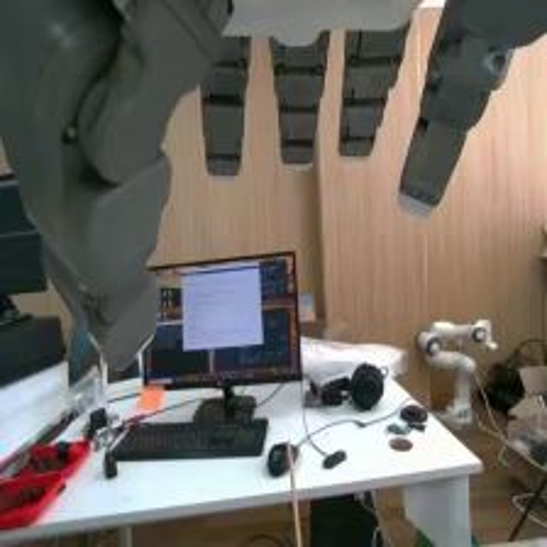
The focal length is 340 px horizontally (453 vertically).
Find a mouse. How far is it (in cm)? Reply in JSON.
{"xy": [277, 457], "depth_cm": 81.9}
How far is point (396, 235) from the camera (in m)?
2.742
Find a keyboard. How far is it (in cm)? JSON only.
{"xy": [220, 440], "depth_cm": 94.4}
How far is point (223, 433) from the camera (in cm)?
98.2
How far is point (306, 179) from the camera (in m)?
2.877
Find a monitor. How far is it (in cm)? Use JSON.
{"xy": [242, 328], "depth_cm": 112.4}
